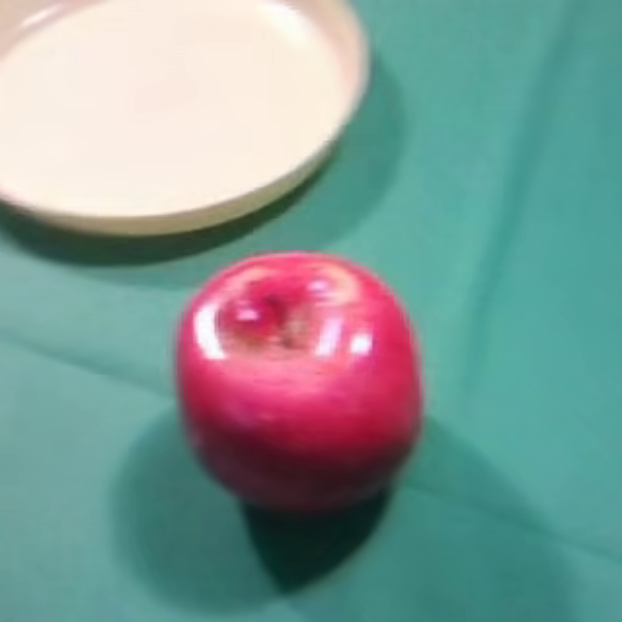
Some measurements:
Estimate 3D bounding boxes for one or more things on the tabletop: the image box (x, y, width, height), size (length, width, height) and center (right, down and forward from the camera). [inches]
red apple: [174, 252, 249, 259]; [2.7, 2.7, 2.7]; [-0.1, 1.3, 11.7] in

